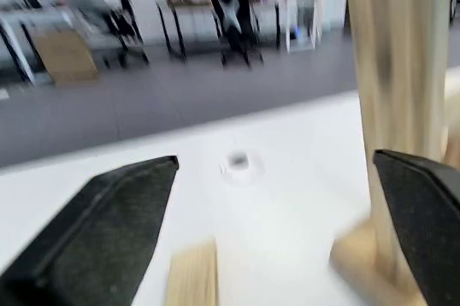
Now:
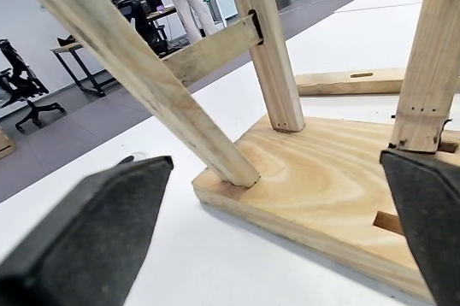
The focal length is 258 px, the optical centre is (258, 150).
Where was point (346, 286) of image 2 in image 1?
out of view
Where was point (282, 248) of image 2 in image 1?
out of view
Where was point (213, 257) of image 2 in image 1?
out of view
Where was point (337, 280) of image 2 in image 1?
out of view
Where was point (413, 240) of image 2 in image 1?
on the gripper
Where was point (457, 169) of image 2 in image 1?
on the gripper
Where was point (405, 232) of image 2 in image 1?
on the gripper
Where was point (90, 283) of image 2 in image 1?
on the gripper
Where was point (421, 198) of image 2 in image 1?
on the gripper
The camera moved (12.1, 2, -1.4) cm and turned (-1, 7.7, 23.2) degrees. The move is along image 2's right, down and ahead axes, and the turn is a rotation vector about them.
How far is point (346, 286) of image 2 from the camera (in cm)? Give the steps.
Same point in image 1: out of view, so can't triangulate
Estimated depth: about 16.1 cm
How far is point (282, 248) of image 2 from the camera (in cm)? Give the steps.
Same point in image 1: out of view, so can't triangulate
Estimated depth: about 19.4 cm
